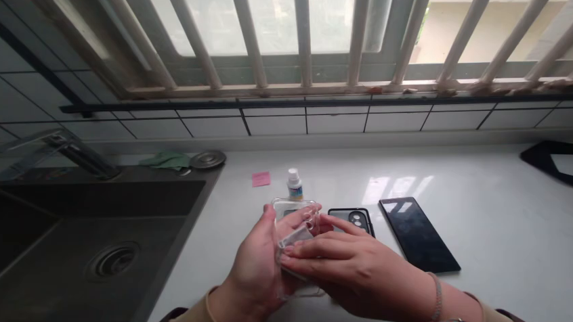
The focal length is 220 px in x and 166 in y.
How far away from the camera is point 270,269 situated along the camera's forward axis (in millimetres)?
260

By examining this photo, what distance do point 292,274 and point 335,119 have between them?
41.4 cm

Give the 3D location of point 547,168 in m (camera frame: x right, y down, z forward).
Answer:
(0.614, 0.025, 0.446)

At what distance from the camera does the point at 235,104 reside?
1.629 ft

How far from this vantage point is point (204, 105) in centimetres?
50.6

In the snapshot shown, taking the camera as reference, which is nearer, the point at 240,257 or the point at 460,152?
the point at 240,257

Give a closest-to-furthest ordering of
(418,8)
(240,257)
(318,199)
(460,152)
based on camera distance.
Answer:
(240,257), (418,8), (460,152), (318,199)

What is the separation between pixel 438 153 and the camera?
1.762 feet

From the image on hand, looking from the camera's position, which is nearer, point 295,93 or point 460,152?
point 295,93

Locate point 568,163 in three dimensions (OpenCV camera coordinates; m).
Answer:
(0.619, 0.011, 0.410)

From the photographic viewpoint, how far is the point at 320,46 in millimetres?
1049

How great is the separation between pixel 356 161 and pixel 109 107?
61.8 centimetres

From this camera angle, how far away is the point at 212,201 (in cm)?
95.6

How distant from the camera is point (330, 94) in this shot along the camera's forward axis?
46.0 centimetres

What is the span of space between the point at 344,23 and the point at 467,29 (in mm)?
813

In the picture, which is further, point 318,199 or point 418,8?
point 318,199

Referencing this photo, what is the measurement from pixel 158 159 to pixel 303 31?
521 millimetres

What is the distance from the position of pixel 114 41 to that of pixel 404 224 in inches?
29.58

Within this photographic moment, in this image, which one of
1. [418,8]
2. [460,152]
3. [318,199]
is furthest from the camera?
[318,199]

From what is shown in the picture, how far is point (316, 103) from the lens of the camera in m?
0.48

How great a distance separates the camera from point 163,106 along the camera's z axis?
52.2 cm

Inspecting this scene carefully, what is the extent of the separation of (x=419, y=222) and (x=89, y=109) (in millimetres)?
761

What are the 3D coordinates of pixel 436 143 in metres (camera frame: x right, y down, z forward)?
(0.406, -0.063, 0.537)
